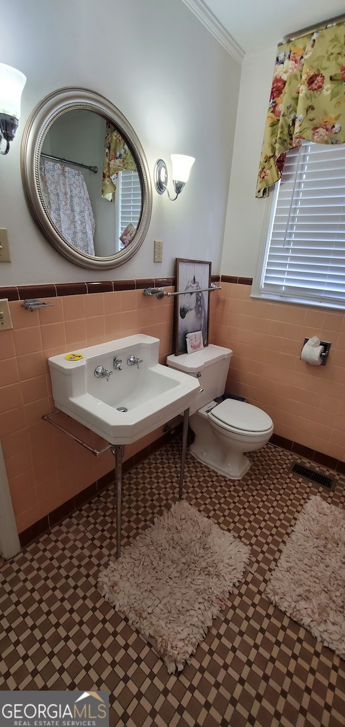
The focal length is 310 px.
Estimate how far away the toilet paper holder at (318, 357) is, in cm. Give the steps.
Opposite edges: (318, 338), (310, 365)
Physical size ≈ 17.0 cm
Size in the image = √((318 − 310)² + (365 − 338)²) = 28 px
Depth = focal length × physical size / size in the image = 310 × 17.0 / 28 = 188.2 cm
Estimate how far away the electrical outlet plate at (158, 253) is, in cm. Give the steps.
Opposite edges: (158, 240), (157, 263)
Physical size ≈ 12.2 cm
Size in the image = √((158 − 157)² + (263 − 240)²) = 23 px
Depth = focal length × physical size / size in the image = 310 × 12.2 / 23 = 164.4 cm
